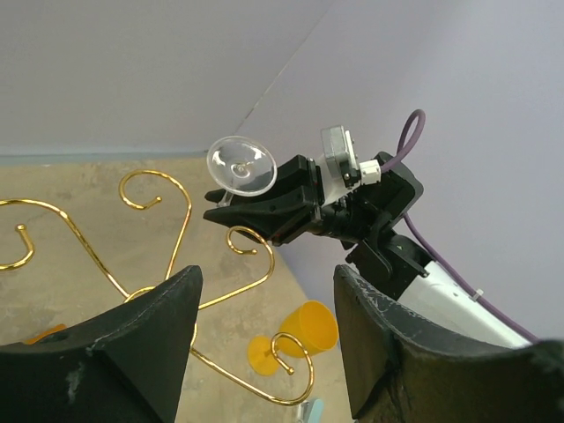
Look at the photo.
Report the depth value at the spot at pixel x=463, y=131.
roughly 24.5 in
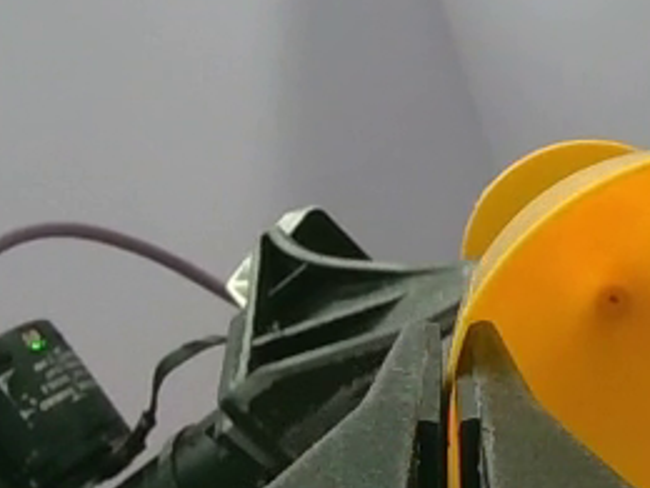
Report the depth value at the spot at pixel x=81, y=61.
roughly 37.6 in
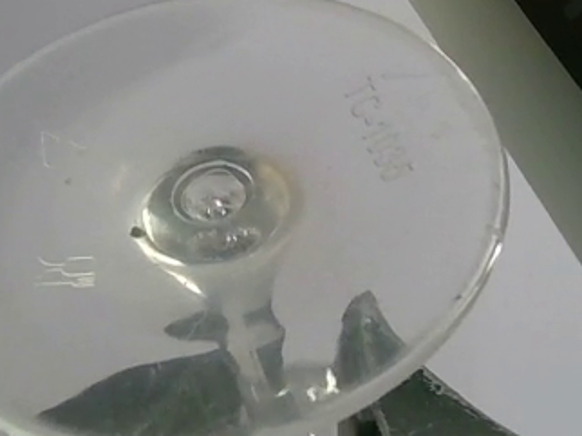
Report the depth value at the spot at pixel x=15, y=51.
roughly 26.8 in
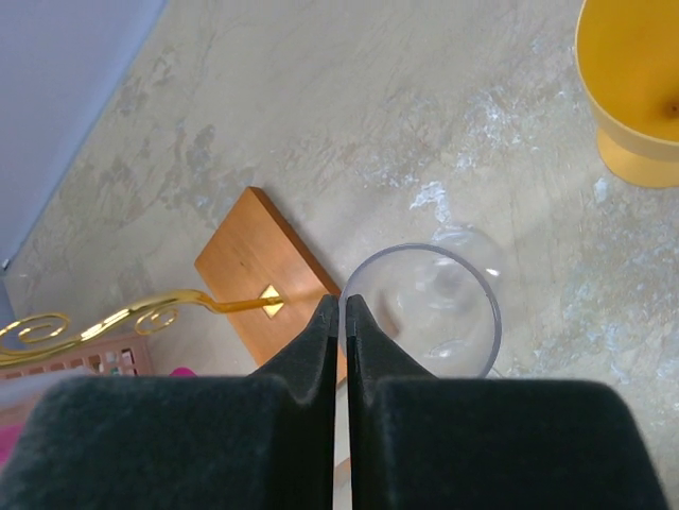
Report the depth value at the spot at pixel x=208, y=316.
roughly 19.6 in
